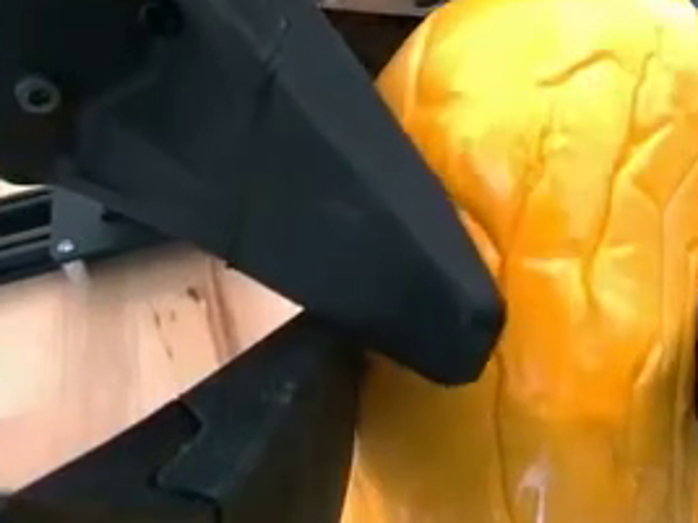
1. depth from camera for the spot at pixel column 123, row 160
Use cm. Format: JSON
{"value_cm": 11.7}
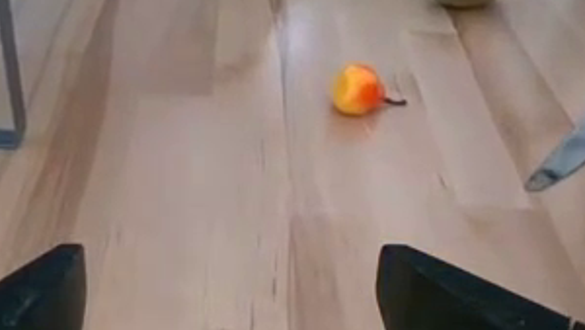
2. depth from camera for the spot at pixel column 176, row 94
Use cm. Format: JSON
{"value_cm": 40.8}
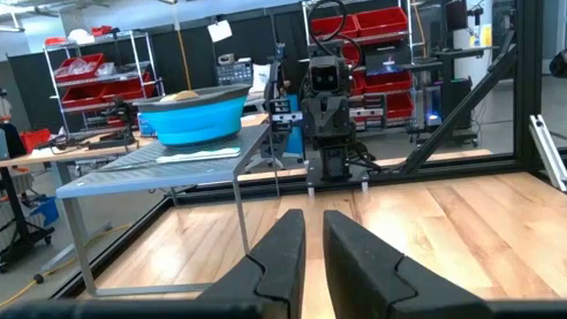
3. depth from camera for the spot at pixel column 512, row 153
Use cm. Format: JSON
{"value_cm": 73.8}
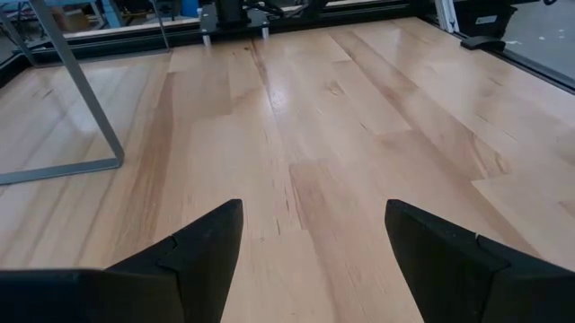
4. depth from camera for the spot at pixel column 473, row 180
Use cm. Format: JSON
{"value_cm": 23.6}
